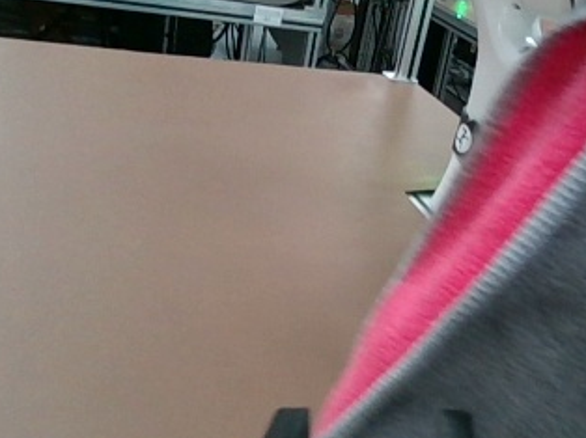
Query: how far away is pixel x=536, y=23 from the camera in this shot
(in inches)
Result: 32.8
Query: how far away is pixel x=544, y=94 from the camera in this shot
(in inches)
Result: 6.9
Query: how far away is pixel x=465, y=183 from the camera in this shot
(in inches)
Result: 7.4
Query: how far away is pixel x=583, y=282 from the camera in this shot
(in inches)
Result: 6.1
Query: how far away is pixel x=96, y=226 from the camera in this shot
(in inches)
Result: 32.2
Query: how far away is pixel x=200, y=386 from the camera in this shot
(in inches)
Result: 24.2
